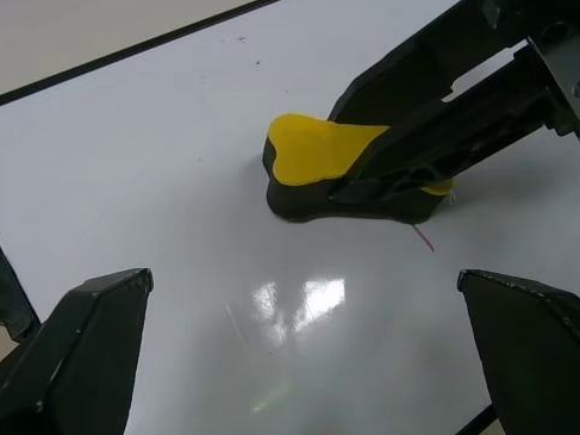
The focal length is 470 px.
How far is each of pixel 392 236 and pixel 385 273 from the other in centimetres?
1.6

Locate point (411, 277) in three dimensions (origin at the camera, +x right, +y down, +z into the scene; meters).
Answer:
(0.045, 0.022, 0.174)

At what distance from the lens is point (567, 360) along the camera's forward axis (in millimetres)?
71

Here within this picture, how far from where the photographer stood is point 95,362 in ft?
0.23

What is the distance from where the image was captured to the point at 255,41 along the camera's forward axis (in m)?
0.22

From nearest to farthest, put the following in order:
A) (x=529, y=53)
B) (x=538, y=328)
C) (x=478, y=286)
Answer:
(x=538, y=328) → (x=478, y=286) → (x=529, y=53)

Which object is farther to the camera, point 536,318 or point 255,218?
point 255,218

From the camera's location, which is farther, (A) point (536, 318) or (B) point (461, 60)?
(B) point (461, 60)

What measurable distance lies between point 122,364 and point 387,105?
12.8 cm

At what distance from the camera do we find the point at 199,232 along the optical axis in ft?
0.56

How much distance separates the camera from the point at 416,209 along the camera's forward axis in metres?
0.18

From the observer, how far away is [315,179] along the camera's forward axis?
0.16m

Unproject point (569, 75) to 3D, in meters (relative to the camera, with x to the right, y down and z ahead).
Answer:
(0.070, -0.035, 0.121)

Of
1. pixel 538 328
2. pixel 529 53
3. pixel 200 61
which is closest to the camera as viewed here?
pixel 538 328

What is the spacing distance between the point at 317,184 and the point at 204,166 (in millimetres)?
48

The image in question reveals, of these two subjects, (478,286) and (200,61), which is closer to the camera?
(478,286)

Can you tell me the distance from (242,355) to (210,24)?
15.0 cm

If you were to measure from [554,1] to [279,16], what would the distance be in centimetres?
13.5

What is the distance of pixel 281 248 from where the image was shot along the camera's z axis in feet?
0.56

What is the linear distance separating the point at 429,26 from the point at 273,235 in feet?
0.29

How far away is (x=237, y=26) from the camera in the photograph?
0.22m

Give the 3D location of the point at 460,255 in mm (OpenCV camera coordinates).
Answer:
(65, 15, 181)

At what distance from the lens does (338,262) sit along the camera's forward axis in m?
0.17
